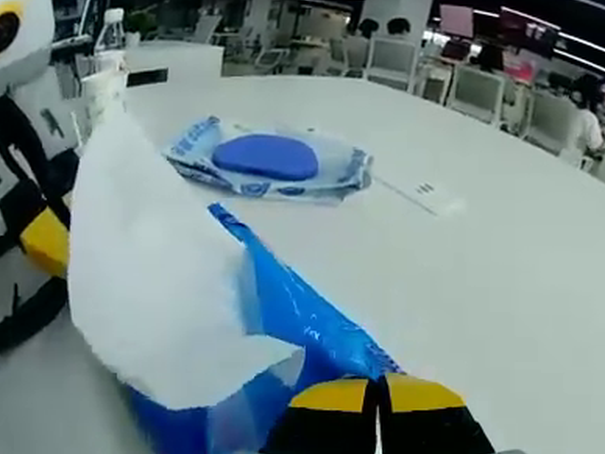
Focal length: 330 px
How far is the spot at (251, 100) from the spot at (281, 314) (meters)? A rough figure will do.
It's about 0.58 m.
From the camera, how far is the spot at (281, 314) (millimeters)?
Roughly 107 mm from the viewpoint.
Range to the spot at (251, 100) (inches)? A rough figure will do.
About 24 in from the camera.
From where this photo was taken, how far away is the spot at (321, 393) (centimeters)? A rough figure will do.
Its depth is about 9 cm.
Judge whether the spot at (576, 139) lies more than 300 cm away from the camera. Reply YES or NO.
NO
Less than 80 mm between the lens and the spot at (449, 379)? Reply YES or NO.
NO
